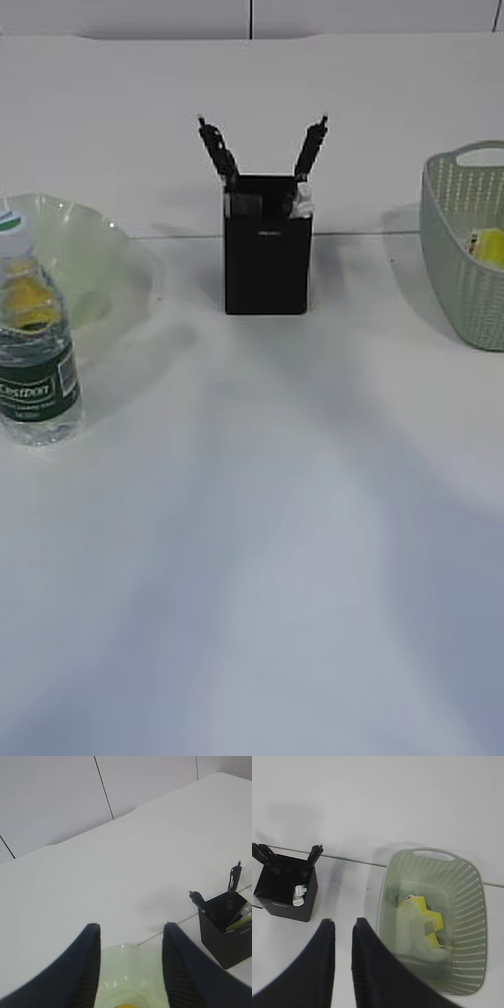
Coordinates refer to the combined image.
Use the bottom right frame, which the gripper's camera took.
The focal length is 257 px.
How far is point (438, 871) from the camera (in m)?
0.463
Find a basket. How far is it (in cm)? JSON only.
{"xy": [470, 929], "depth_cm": 41.5}
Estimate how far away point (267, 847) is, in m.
0.383
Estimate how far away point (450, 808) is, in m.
0.571
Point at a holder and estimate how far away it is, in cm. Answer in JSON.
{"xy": [283, 894], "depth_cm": 39.0}
